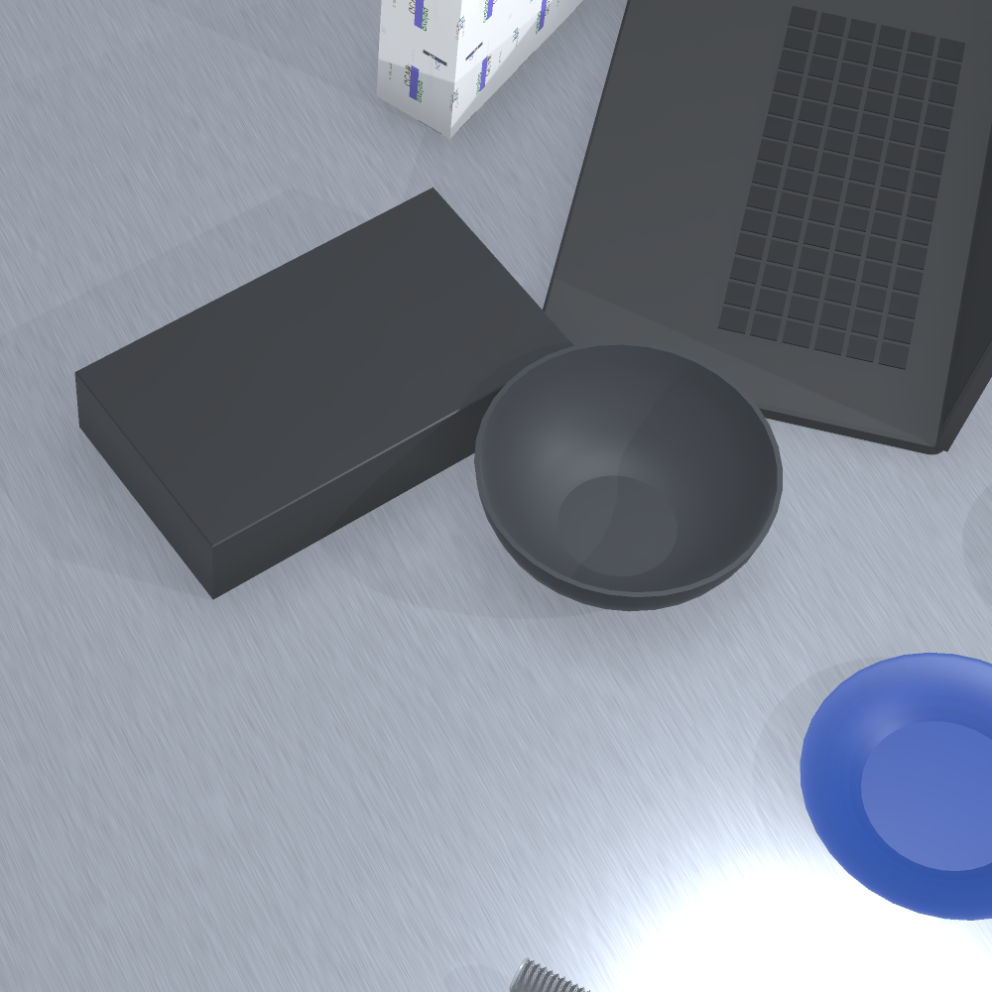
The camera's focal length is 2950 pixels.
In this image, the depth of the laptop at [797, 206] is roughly 1.8 metres.
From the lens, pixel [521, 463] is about 1.6 metres away.
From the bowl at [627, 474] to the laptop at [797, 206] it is 0.2 metres.
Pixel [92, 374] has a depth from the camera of 1.6 metres.
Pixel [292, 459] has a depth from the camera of 1.6 metres.
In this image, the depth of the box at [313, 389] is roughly 1.6 metres.
